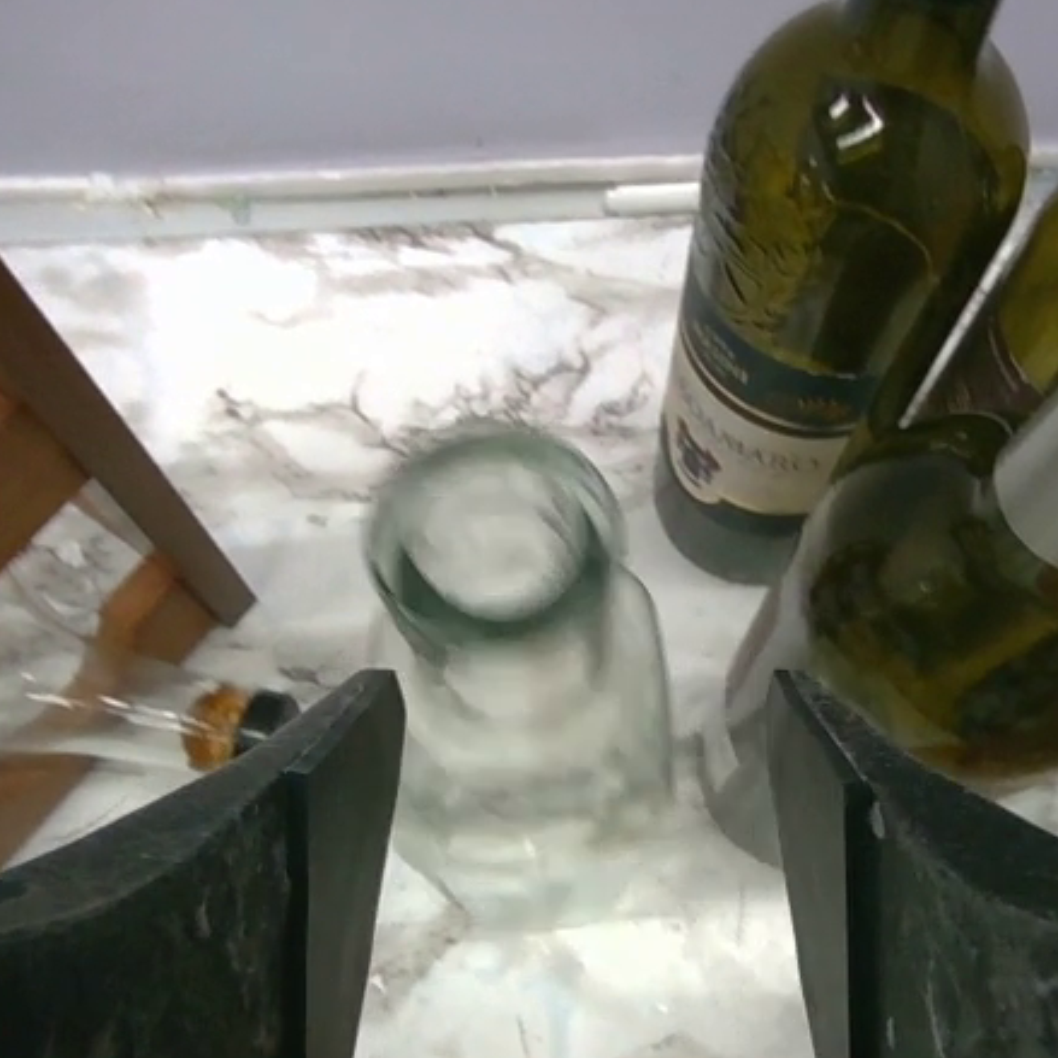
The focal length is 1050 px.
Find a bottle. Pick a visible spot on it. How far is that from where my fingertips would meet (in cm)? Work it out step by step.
Where the fingertips would meet: at (588, 694), depth: about 14.9 cm
Bottle: at (871, 133), depth: about 21.2 cm
Forward = object depth - fingertip depth = 21.2 - 14.9 = 6.3 cm
Right of the fingertips: about 5.5 cm
Down from the fingertips: about -10.6 cm
Distance = sqrt(forward^2 + right^2 + down^2) = sqrt(6.3^2 + 5.5^2 + (-10.6)^2) = 13.5 cm
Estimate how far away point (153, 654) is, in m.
0.35
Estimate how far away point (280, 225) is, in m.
0.45
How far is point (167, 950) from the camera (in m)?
0.07
